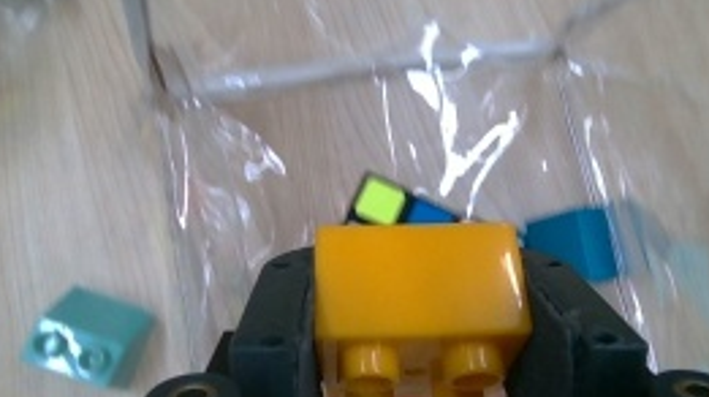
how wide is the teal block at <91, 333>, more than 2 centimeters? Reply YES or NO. YES
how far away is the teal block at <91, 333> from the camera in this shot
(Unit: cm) 20.9 centimeters
